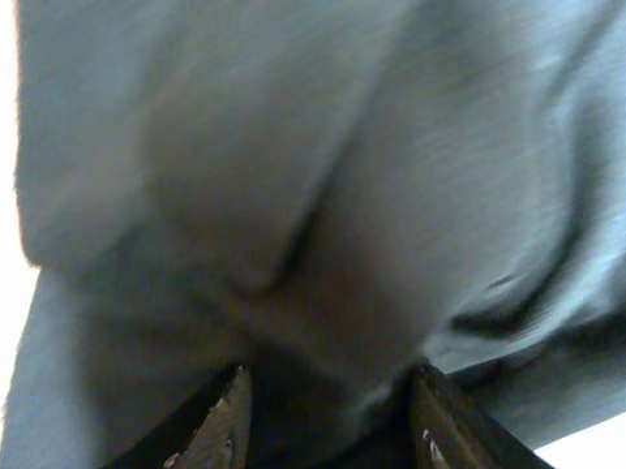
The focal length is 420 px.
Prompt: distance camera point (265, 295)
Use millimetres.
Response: 97

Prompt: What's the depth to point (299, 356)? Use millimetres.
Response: 95

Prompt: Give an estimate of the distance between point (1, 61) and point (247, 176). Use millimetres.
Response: 58

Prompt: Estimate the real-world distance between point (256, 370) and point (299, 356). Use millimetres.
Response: 11

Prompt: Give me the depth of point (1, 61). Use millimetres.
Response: 93

